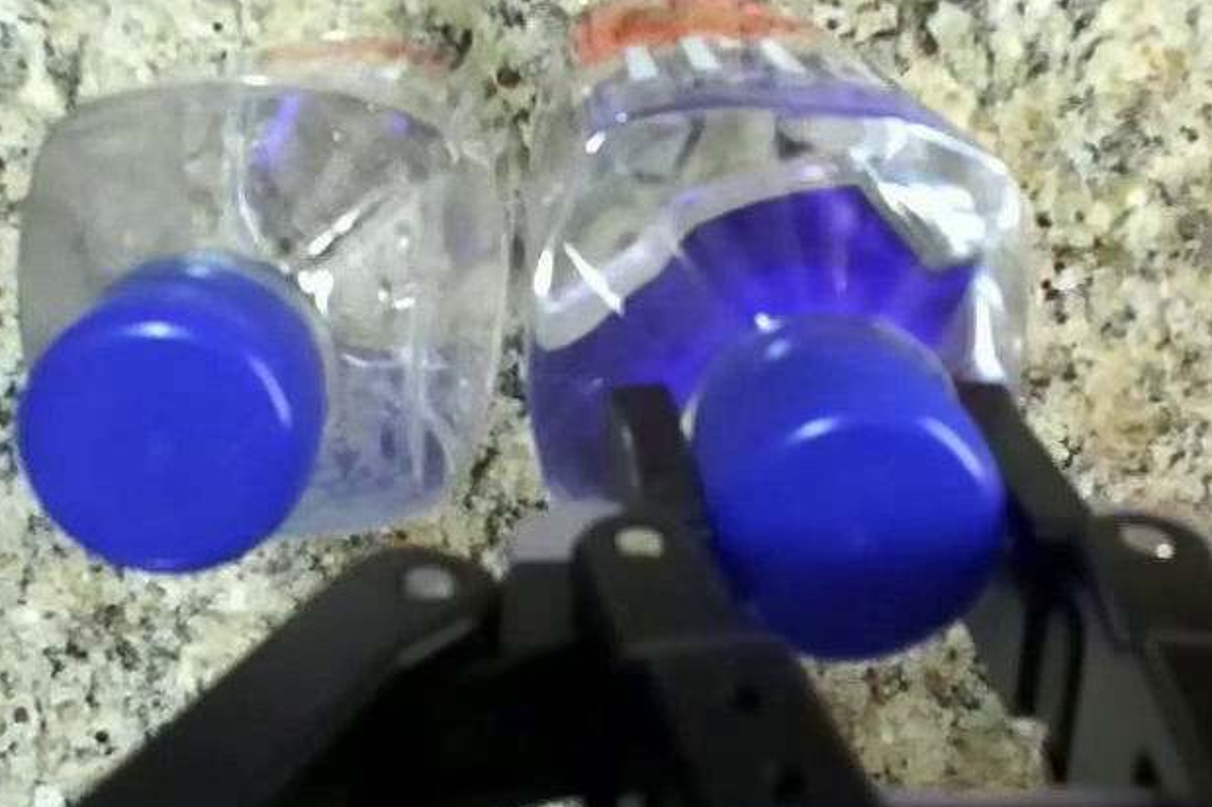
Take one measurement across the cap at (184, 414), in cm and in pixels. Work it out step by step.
Actual span ≈ 2.9 cm
Edges: (18, 414), (324, 414)
Apparent span = 324 − 18 = 306 px
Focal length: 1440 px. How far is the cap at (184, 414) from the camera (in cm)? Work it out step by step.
Depth = focal length × actual span / apparent span = 1440 × 2.9 / 306 = 13.6 cm
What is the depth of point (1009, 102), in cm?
31.8
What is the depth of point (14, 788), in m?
0.36
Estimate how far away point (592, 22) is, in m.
0.28
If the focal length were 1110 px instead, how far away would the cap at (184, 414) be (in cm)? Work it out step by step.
Depth = focal length × actual span / apparent span = 1110 × 2.9 / 306 = 10.5 cm
